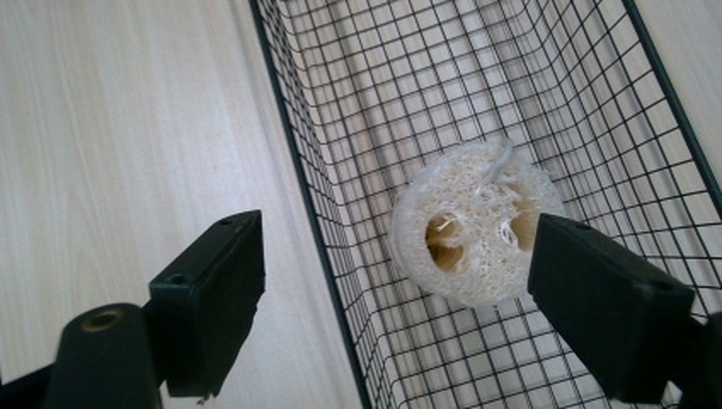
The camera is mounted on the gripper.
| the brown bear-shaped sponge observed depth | Can't see any brown bear-shaped sponge. |
| camera range to the surface at (356, 292) | 21.8 centimetres. |
| sensor-to-loofah sponge distance | 13.9 centimetres. |
| the surface at (411, 29) depth (from camera) | 23.6 centimetres. |
